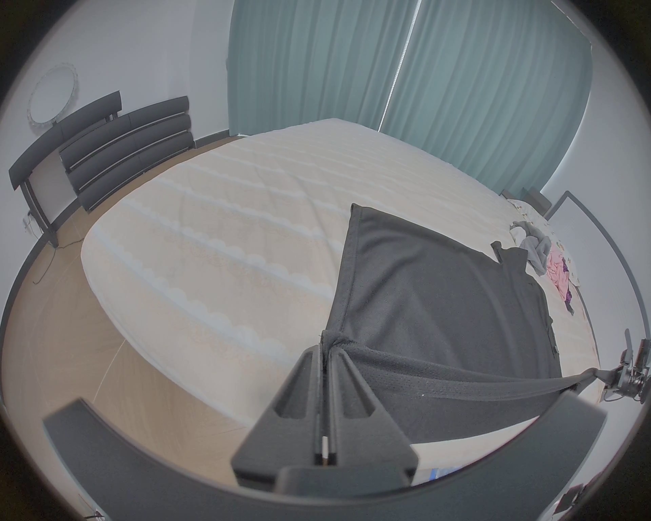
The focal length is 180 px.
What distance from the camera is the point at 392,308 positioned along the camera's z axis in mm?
187

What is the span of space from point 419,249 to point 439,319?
4.79 inches

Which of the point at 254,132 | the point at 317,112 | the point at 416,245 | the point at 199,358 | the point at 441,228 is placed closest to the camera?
the point at 199,358

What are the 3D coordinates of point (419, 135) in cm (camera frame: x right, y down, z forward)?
(77.6, -102.9, 115.4)

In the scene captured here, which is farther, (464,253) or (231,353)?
(464,253)

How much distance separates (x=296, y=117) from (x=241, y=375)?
77.25 inches

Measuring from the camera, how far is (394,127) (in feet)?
3.853

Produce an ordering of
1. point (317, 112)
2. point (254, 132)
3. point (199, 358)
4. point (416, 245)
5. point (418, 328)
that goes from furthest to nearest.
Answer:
point (254, 132) → point (317, 112) → point (416, 245) → point (418, 328) → point (199, 358)

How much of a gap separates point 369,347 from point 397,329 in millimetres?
42

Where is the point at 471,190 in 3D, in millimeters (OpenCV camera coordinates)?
(707, -341, 664)

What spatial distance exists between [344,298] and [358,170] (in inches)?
14.83

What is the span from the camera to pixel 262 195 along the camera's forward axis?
0.279 m

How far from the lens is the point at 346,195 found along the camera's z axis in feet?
1.073

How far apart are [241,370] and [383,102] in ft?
5.666

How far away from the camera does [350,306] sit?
0.180 metres

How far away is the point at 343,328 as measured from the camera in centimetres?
16.3

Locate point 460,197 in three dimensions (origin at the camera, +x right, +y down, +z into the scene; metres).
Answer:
(0.494, -0.231, 0.523)

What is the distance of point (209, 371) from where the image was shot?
0.122 meters

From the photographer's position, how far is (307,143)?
50.7 centimetres

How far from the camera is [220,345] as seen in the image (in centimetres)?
13.5

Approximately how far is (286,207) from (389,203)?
0.709 feet

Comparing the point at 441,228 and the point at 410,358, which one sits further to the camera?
the point at 441,228
